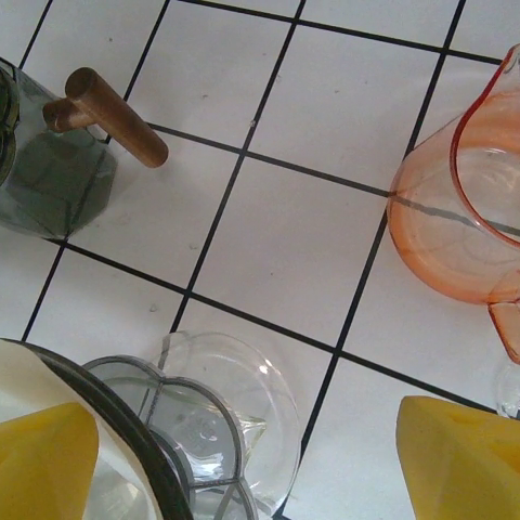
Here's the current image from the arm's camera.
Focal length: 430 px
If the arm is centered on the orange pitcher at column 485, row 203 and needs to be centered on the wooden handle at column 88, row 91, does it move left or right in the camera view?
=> left
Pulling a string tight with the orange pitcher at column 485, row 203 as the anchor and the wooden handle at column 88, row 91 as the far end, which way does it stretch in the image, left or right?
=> left
